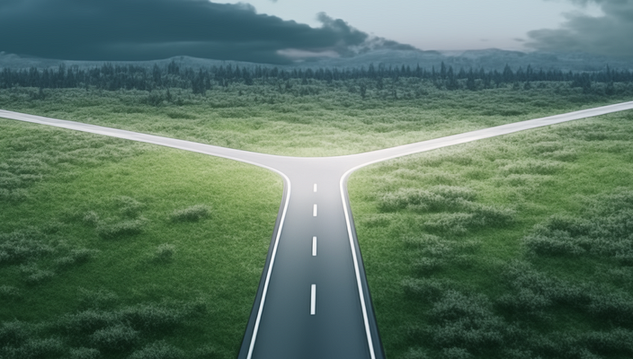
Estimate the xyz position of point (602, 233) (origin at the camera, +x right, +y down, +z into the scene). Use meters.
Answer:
(17.63, 3.34, 32.17)

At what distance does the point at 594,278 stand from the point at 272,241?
17581 mm

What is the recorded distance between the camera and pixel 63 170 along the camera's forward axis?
4663cm

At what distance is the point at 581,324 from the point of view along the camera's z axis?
23091 millimetres

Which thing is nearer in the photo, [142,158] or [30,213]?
[30,213]

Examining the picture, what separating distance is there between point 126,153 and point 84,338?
34267 mm

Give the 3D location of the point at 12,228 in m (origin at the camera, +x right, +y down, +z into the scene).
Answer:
(-20.44, 3.29, 33.68)

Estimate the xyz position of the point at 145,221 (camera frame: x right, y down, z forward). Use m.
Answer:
(-11.80, 2.87, 34.79)

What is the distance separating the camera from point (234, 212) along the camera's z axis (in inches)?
1424

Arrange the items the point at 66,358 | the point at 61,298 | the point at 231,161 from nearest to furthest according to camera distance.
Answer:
1. the point at 66,358
2. the point at 61,298
3. the point at 231,161

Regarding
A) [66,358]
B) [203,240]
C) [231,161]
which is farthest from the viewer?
[231,161]

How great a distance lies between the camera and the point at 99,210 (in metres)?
37.0

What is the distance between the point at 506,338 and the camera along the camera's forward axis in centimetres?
2196

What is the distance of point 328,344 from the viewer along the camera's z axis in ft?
69.0

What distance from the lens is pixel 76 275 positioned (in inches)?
1094

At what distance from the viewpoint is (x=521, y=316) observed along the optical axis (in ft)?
77.9

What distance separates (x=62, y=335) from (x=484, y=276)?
2076 centimetres

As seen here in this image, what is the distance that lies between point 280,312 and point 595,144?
152 ft

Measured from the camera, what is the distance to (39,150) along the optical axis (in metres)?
54.9

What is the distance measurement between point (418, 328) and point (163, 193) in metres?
25.2

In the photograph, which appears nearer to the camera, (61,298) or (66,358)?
(66,358)

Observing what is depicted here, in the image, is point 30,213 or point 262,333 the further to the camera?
point 30,213

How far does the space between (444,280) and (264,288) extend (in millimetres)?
9273
